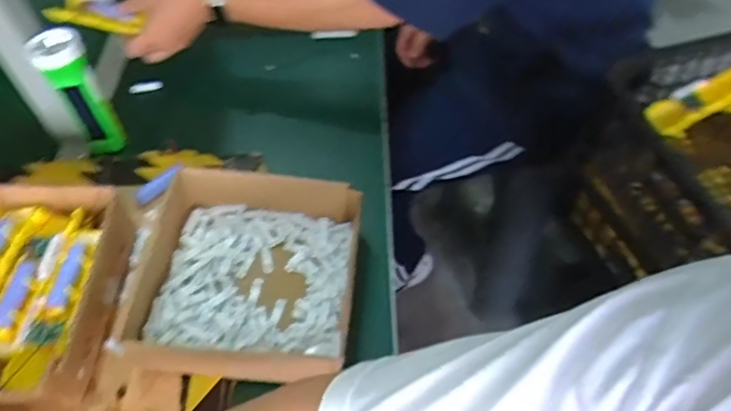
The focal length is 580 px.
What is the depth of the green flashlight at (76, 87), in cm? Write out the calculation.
Opposite edges: (45, 29), (108, 154)
Actual size ≈ 17.1 cm
Size in pixels = sqrt((108 - 45)^2 + (154 - 29)^2) = 140 px
Depth = focal length * actual size / size in pixels = 580 * 17.1 / 140 = 70.8 cm
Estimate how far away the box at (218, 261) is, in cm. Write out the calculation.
Opposite edges: (128, 275), (354, 274)
Actual size ≈ 23.6 cm
Size in pixels = sqrt((354 - 128)^2 + (275 - 274)^2) = 226 px
Depth = focal length * actual size / size in pixels = 580 * 23.6 / 226 = 60.6 cm
